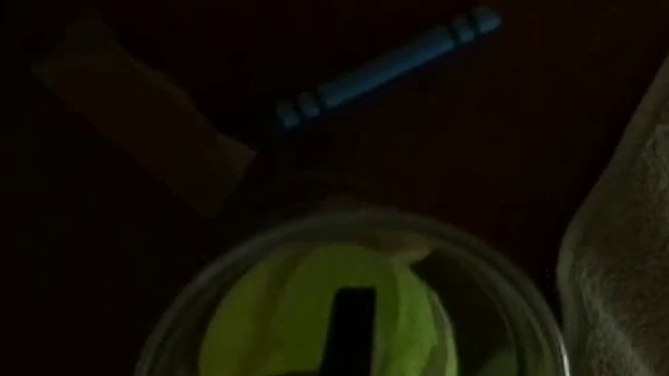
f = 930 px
pixel [362, 9] range from camera:
28.2 cm
lens-to-pixel [42, 61] distance:
25.8 cm
distance between pixel [380, 112] and pixel [417, 242]:
9.7 cm
nearer the camera, pixel [312, 318] or pixel [298, 115]:
pixel [312, 318]
pixel [365, 109] depth (from camera):
29.2 cm
